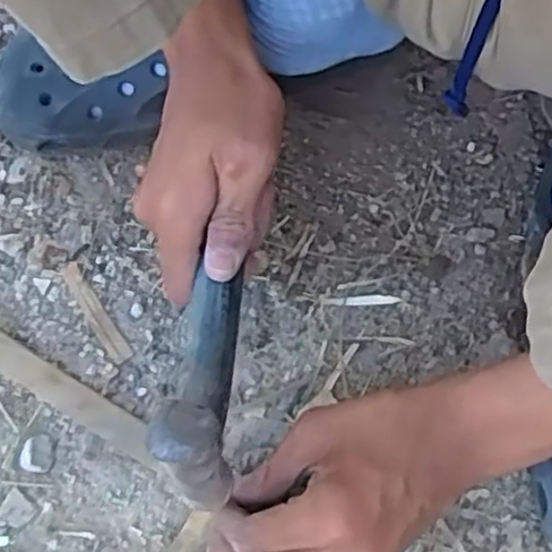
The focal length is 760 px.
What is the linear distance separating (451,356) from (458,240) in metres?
0.080

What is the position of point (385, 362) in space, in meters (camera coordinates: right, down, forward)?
(0.068, 0.053, 0.470)

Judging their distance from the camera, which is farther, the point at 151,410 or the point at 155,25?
the point at 151,410

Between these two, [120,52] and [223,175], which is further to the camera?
[223,175]

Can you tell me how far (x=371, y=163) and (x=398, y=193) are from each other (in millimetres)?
30

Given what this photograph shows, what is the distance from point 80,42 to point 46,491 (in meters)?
0.261

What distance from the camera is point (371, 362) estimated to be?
1.539ft

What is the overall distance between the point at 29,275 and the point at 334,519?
0.840 feet

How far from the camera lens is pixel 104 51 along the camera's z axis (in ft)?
1.111

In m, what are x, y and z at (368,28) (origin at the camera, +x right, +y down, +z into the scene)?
(0.057, -0.153, 0.468)

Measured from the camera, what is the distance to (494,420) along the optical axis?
1.249 feet

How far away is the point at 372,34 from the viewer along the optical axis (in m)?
0.477

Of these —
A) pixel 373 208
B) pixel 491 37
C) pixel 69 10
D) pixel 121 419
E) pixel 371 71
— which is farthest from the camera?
pixel 371 71

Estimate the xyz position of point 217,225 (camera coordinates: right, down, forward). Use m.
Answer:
(-0.030, -0.026, 0.397)

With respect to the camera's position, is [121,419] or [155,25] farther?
[121,419]

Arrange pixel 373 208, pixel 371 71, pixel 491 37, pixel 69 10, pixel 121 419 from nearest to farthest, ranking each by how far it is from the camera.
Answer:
1. pixel 69 10
2. pixel 491 37
3. pixel 121 419
4. pixel 373 208
5. pixel 371 71

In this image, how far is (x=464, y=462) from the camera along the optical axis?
15.07 inches

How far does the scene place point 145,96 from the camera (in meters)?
0.485

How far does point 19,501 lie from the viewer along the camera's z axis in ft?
1.471

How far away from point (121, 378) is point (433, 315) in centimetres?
19.8

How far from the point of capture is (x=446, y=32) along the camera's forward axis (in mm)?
385

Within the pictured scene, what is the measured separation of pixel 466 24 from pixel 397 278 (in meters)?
0.169

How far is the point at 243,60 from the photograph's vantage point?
1.319ft
